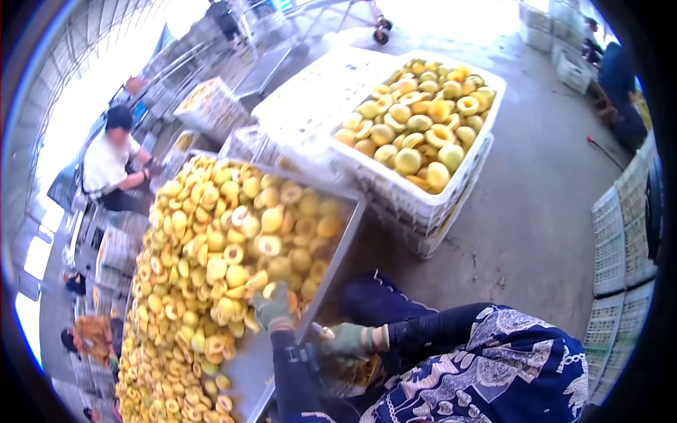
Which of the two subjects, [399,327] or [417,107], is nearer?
[399,327]

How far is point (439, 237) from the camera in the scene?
1.968 feet

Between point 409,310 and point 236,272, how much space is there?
0.464 m

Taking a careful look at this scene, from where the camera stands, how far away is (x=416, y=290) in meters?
0.789

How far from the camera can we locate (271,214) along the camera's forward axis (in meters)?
0.575

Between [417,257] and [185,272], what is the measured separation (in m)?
0.883

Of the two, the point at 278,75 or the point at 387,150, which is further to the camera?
the point at 278,75

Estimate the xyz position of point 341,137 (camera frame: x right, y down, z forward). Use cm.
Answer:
(2.4, -18.0, 51.9)

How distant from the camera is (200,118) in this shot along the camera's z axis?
50.89 inches

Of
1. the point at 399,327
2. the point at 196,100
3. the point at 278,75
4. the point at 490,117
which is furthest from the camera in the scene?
the point at 278,75

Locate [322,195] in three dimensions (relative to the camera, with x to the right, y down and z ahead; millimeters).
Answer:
(-26, -40, 620)

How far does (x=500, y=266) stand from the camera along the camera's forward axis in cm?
69.2

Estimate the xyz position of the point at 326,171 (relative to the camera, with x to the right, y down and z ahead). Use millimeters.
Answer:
(-17, -127, 724)

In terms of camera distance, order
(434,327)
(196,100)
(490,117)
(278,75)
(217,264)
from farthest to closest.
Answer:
(278,75) > (196,100) > (217,264) > (490,117) > (434,327)

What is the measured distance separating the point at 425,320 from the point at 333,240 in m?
0.316

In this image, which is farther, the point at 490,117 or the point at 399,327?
the point at 490,117

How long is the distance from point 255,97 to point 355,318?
1885 millimetres

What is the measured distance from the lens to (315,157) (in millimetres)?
655

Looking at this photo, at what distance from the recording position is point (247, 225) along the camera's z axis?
584mm

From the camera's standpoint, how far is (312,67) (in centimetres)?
73.7

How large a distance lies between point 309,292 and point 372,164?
348 millimetres

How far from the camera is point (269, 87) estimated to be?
1.780m

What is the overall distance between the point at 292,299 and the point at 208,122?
4.830 feet
